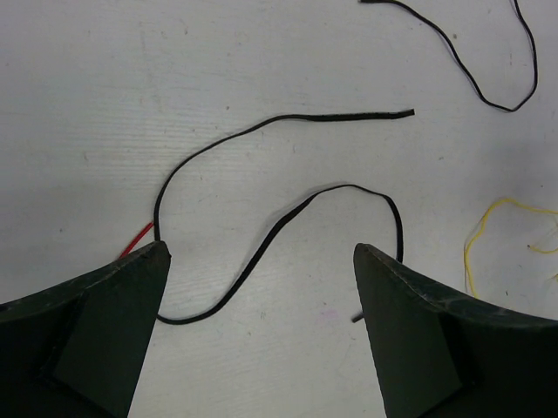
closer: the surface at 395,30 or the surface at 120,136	the surface at 120,136
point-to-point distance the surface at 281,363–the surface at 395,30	351 millimetres
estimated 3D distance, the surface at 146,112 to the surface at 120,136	26 millimetres
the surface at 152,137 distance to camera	253 millimetres
